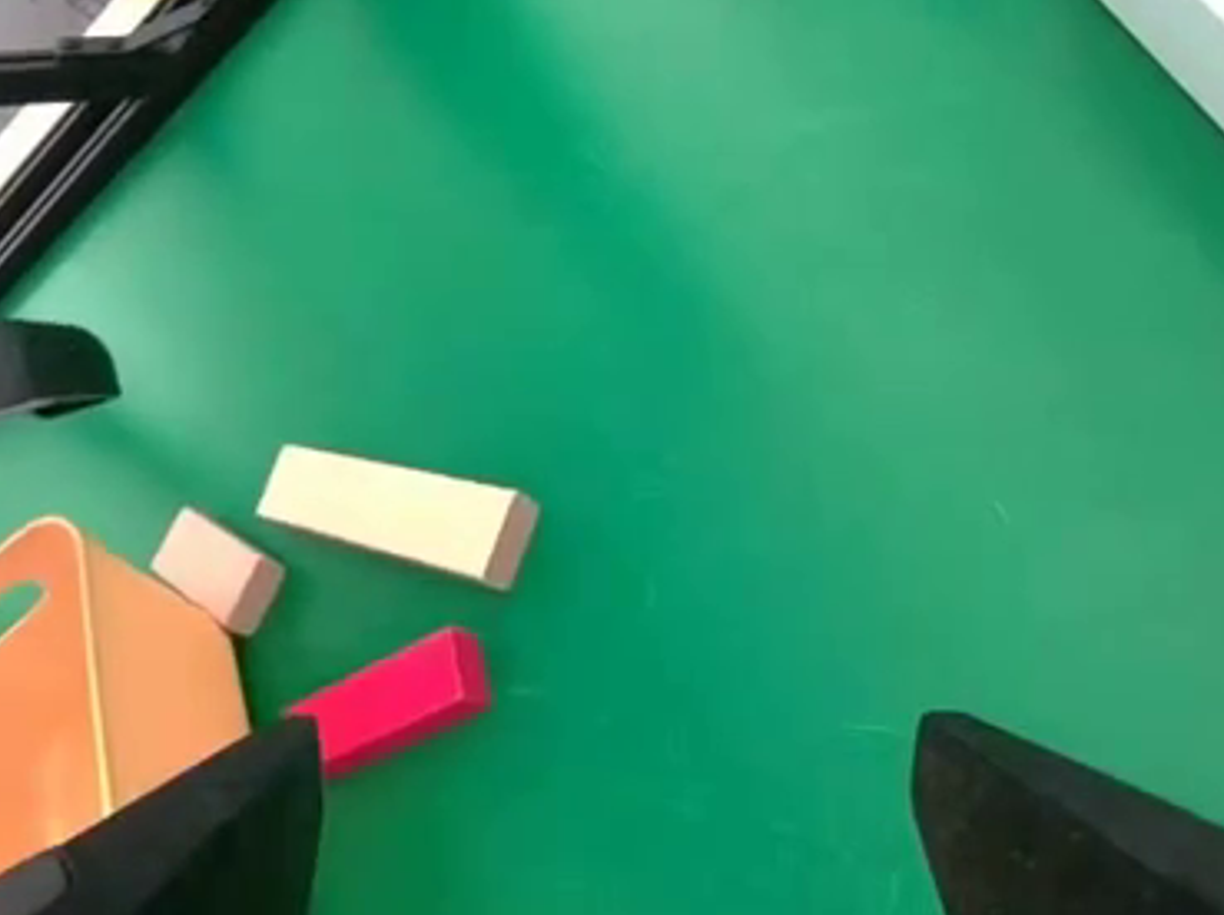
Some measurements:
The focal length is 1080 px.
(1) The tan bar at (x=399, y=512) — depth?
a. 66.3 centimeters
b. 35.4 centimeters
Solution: b.
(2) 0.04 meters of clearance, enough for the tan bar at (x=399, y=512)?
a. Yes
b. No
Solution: a.
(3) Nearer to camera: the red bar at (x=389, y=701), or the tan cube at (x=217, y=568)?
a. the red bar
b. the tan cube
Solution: a.
